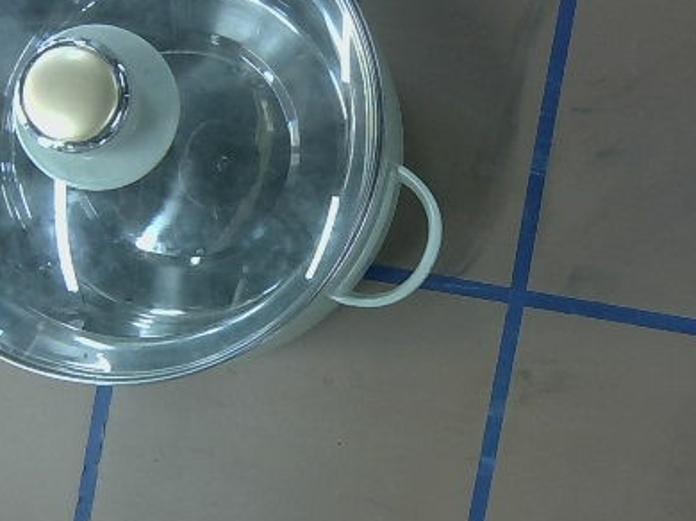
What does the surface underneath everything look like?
It is a flat, brownish-grey surface crossed by blue lines.
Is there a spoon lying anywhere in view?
No, there isn't.
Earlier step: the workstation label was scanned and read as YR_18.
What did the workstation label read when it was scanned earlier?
YR_18
What's the depth of the point at <88, 0> in this frame?
~0.439 m
What distance is the point at <257, 188> from the camera at?
~0.456 m
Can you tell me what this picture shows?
A pale pot covered by a clear lid with a cream knob is seen from above, on a brownish-grey surface marked with blue lines.
depth check: the point at <104, 109> vs the lid seen at <232, 223>, which is farther
the lid seen at <232, 223>
